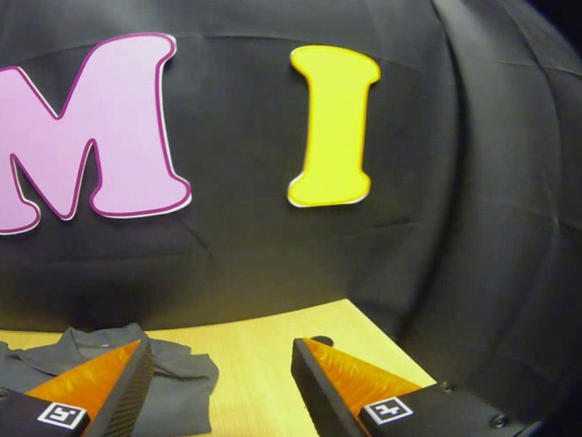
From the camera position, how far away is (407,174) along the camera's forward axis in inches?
20.73

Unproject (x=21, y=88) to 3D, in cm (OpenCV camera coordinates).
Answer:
(-35.5, -22.3, 21.1)

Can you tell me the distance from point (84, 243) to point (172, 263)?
0.16m

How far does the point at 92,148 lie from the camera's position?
0.993 ft

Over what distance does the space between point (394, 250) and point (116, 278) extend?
0.58 metres

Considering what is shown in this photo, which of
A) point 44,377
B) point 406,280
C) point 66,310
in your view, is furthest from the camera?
point 406,280

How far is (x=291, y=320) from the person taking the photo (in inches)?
23.71

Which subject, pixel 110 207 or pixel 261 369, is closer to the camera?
pixel 110 207

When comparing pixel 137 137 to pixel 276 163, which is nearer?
pixel 137 137

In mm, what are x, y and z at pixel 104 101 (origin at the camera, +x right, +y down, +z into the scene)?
(-237, -187, 284)

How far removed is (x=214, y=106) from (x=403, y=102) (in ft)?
1.13

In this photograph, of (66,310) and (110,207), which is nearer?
(110,207)

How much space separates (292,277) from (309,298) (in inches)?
3.92

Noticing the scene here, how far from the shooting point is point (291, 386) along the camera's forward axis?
39.7cm

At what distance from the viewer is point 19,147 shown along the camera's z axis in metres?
0.24

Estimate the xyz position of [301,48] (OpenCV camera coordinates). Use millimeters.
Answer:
(36, -288, 355)

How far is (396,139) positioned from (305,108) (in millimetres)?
196

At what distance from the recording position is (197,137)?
0.36 meters

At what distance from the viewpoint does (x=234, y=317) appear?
570 mm

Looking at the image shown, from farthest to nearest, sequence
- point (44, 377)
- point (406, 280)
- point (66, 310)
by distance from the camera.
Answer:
point (406, 280), point (66, 310), point (44, 377)

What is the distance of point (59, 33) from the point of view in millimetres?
206

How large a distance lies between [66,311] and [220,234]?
38.7cm

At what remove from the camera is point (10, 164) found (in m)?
0.25
